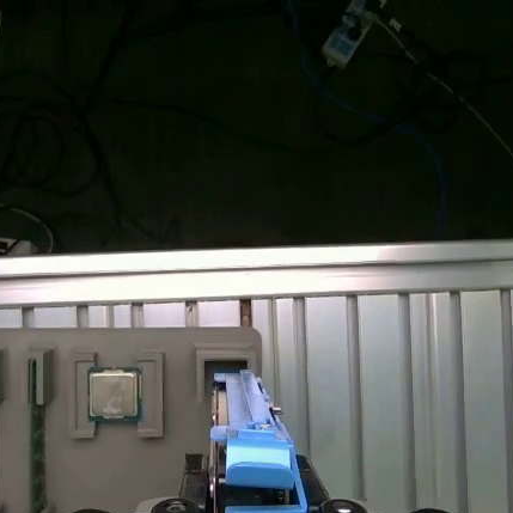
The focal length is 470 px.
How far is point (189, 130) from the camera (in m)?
1.189
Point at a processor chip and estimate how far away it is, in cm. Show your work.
Position in the image: (113, 388)
Endpoints: (114, 368), (114, 421)
Size in the image = 421 - 368 = 53 px
True size ≈ 3.7 cm
Depth = focal length × true size / size in the image = 470 × 3.7 / 53 = 32.8 cm
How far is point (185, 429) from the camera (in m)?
0.338
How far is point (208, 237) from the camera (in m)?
1.190
